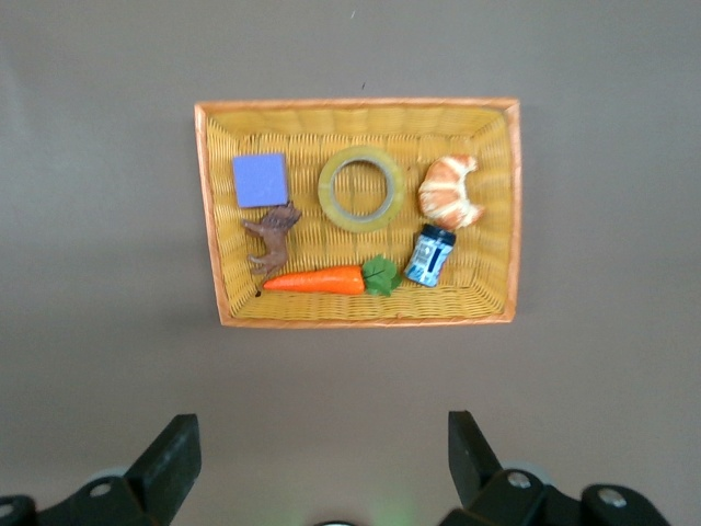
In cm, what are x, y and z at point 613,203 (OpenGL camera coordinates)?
(37.0, 8.7, -59.6)

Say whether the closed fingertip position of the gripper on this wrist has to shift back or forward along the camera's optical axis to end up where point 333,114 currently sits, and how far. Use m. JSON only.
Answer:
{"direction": "forward", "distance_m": 0.351}

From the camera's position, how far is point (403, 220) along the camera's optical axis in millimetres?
595

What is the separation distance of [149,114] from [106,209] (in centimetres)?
14.6

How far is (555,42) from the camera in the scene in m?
0.554

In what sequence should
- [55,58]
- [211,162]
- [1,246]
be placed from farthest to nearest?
[1,246]
[55,58]
[211,162]

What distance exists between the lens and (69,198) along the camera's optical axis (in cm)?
58.7

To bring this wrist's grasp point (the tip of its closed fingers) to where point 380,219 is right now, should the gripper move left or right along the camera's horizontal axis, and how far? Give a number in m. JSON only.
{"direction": "right", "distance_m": 0.048}

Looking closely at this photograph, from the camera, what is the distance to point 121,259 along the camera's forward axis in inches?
23.81

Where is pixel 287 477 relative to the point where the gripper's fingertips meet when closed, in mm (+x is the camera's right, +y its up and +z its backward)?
(-94, -280, -510)

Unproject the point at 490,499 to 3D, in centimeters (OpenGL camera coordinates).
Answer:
(3.2, -5.5, -9.8)

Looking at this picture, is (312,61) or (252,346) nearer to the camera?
(312,61)

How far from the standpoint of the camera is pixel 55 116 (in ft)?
1.857

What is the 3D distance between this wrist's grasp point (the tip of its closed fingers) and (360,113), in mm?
427

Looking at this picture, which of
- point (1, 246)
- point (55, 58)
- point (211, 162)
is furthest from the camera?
point (1, 246)

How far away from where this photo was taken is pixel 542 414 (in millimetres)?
658

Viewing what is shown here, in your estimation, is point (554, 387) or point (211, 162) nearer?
point (211, 162)

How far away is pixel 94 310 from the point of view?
61.9 centimetres

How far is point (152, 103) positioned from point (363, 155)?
29.1 cm

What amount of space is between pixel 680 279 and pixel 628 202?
0.147m

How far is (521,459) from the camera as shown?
0.673 meters

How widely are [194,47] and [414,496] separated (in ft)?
2.432

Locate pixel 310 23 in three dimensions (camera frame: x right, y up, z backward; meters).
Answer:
(-0.055, 0.313, -0.547)

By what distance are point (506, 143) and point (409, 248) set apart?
0.612 ft

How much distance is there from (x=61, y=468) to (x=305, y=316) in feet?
1.581

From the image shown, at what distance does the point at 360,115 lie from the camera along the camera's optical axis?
20.45 inches
